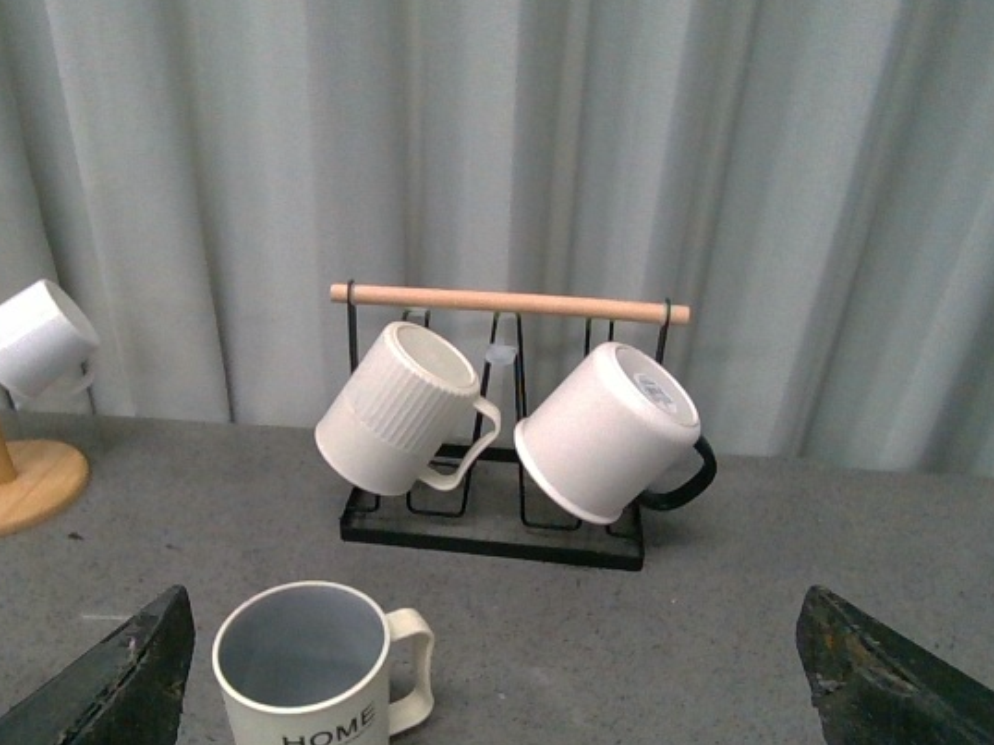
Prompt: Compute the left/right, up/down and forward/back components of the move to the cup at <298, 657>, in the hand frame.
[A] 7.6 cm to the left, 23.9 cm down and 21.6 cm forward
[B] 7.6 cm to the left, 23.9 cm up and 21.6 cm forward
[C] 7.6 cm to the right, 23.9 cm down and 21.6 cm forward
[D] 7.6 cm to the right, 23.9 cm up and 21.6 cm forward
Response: [A]

